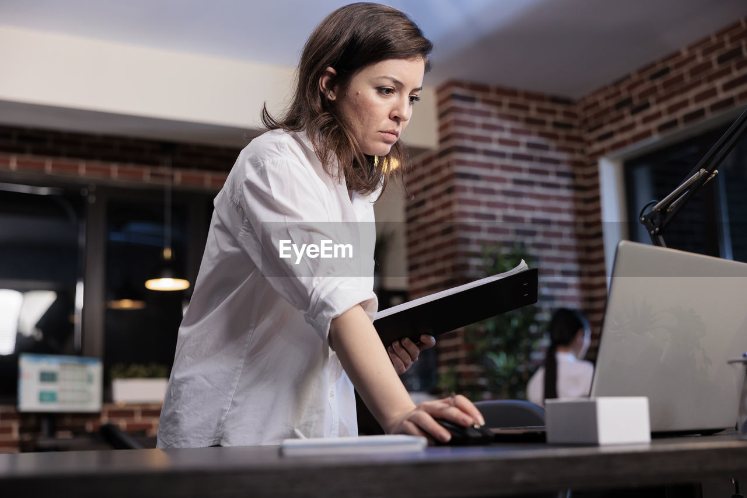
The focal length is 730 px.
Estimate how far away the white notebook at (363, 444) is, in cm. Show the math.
Edges: (280, 448), (426, 442)
True size ≈ 14.2 cm
Apparent size = sqrt((426 - 280)^2 + (448 - 442)^2) = 146 px
Distance = focal length * true size / apparent size = 730 * 14.2 / 146 = 71.0 cm
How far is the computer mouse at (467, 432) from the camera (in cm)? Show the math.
Edges: (438, 423), (491, 432)
True size ≈ 6.1 cm
Apparent size = sqrt((491 - 438)^2 + (432 - 423)^2) = 54 px
Distance = focal length * true size / apparent size = 730 * 6.1 / 54 = 82.5 cm
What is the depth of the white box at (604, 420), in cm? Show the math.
Edges: (545, 424), (649, 419)
True size ≈ 11.7 cm
Apparent size = sqrt((649 - 545)^2 + (424 - 419)^2) = 104 px
Distance = focal length * true size / apparent size = 730 * 11.7 / 104 = 82.1 cm
